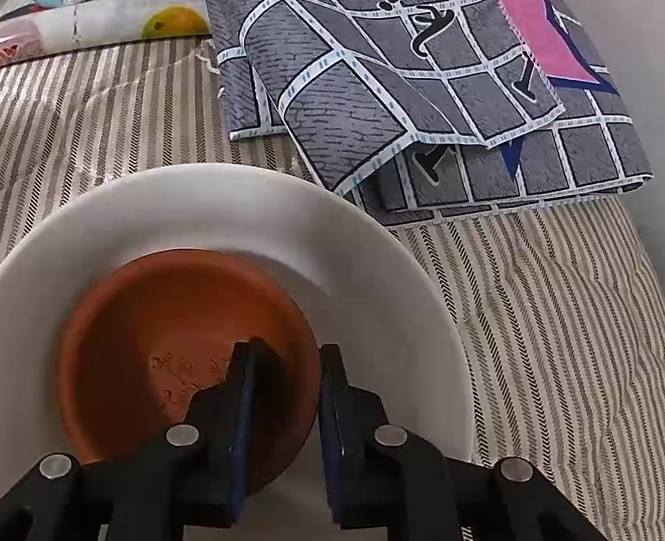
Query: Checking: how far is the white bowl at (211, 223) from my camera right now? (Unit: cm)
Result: 11.1cm.
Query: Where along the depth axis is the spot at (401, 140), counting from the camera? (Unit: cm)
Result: 12.7cm.
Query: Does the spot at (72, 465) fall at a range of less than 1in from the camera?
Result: No.
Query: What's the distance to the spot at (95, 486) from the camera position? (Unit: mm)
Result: 62mm.
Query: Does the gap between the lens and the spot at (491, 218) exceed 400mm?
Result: No.
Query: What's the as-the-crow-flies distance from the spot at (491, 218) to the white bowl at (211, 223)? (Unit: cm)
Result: 14.9cm.
